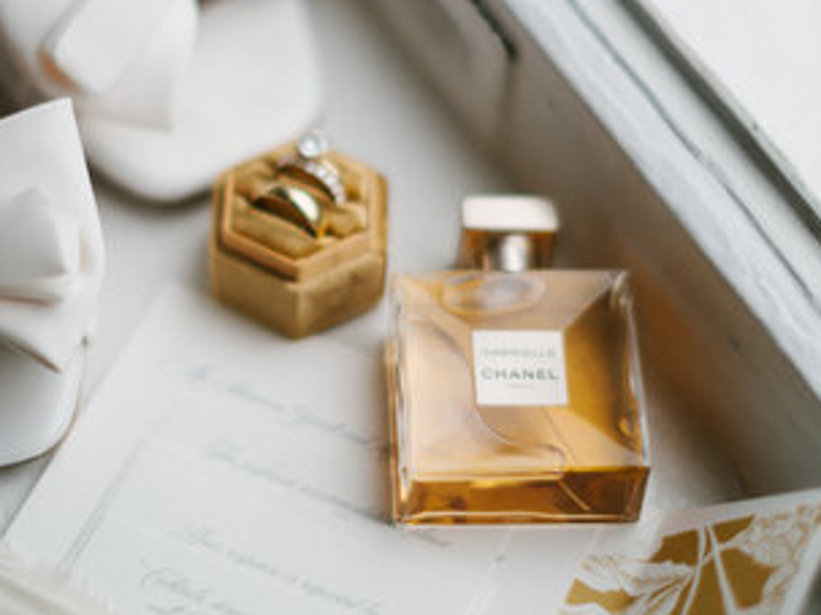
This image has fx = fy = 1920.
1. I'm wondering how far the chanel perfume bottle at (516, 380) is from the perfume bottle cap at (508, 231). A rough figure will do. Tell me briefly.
Straight line: 0.04 meters.
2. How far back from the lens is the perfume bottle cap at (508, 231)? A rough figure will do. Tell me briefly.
Looks like 0.52 meters.
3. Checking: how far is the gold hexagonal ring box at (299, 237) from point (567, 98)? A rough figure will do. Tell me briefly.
approx 0.09 meters
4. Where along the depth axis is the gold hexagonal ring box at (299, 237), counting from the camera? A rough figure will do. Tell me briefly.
Maybe 0.52 meters.
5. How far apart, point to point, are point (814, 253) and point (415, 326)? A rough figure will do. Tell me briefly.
About 0.11 meters, straight-line.
